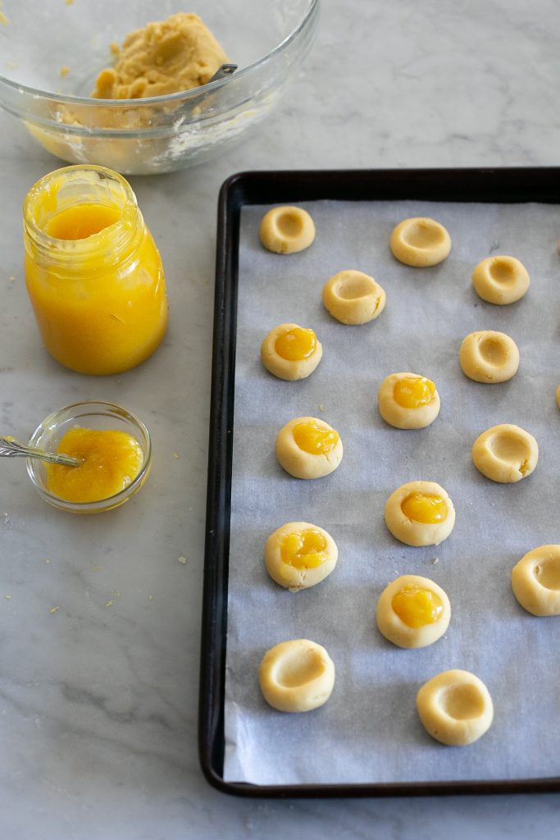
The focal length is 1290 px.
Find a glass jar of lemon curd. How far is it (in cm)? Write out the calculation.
Position in the image: (93, 271)
Opposite edges: (69, 167), (116, 372)
Span in the image = √((116 - 69)² + (372 - 167)²) = 210 px
True span ≈ 12.5 cm
Depth = focal length × true span / span in the image = 1290 × 12.5 / 210 = 76.8 cm
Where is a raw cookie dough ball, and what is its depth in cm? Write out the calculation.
Position in the image: (162, 61)
Opposite edges: (92, 94), (214, 38)
Span in the image = √((214 - 92)² + (94 - 38)²) = 134 px
True span ≈ 9.2 cm
Depth = focal length × true span / span in the image = 1290 × 9.2 / 134 = 88.6 cm
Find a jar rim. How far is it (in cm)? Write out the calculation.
Position in the image: (89, 242)
Opposite edges: (24, 215), (138, 206)
Span in the image = √((138 - 24)² + (215 - 206)²) = 114 px
True span ≈ 6.6 cm
Depth = focal length × true span / span in the image = 1290 × 6.6 / 114 = 74.7 cm
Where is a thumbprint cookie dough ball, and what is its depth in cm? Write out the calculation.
Position in the image: (455, 707)
Opposite edges: (426, 682), (484, 733)
Span in the image = √((484 - 426)² + (733 - 682)²) = 77 px
True span ≈ 4.1 cm
Depth = focal length × true span / span in the image = 1290 × 4.1 / 77 = 68.7 cm
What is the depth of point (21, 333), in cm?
83.9
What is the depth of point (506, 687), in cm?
69.4
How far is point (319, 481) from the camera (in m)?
0.76
